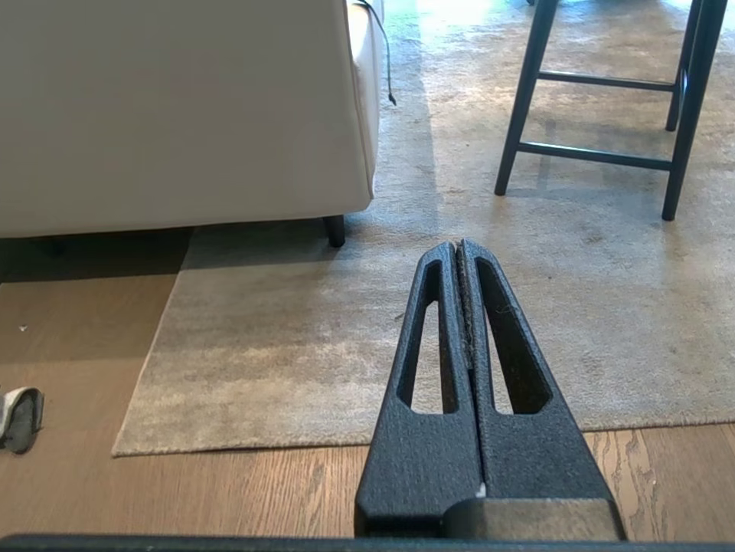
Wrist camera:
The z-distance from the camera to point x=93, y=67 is 74.2 cm.
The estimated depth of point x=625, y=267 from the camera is 93.8 cm.
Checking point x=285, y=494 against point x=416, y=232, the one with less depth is point x=285, y=494.
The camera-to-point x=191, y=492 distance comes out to 77.6 cm.
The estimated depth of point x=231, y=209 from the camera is 93.4 cm.
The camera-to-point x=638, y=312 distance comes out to 86.4 cm.
